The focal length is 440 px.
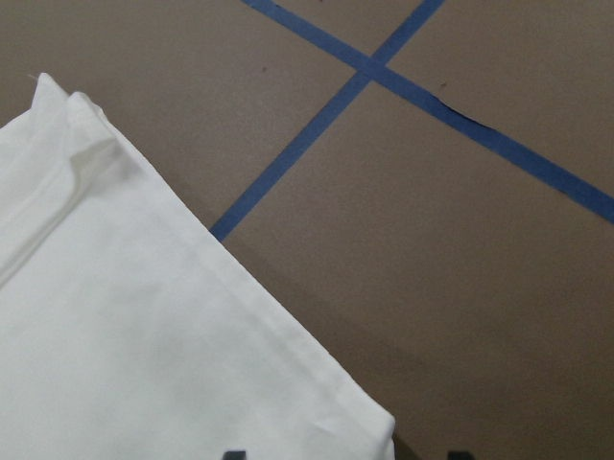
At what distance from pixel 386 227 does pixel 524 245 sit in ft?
0.190

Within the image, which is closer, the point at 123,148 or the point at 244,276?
the point at 244,276

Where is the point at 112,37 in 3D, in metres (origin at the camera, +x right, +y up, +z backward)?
(-0.131, 0.128, -0.296)

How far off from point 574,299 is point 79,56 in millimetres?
322

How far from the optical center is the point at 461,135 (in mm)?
209

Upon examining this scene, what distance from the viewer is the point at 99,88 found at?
282mm

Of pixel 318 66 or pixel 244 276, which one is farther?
pixel 318 66

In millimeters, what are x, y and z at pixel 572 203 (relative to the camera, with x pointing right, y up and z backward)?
(111, 10, -186)

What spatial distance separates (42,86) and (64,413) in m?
0.195

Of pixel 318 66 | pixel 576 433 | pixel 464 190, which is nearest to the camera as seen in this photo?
pixel 576 433

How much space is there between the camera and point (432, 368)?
0.178 m

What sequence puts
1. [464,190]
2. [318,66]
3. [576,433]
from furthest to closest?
1. [318,66]
2. [464,190]
3. [576,433]

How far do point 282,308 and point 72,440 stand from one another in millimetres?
112

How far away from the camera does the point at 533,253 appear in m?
0.183

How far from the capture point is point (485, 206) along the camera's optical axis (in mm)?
195

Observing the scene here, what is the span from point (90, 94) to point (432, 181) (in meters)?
0.220

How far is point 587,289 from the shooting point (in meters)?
0.174

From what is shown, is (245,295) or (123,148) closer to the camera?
(245,295)

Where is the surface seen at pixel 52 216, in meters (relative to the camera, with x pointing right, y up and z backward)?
(-0.146, 0.007, -0.253)

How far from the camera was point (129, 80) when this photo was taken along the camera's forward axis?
27.8cm

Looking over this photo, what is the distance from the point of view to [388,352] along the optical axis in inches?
7.26

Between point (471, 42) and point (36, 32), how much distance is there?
11.77 inches

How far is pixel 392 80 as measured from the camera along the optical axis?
229 millimetres
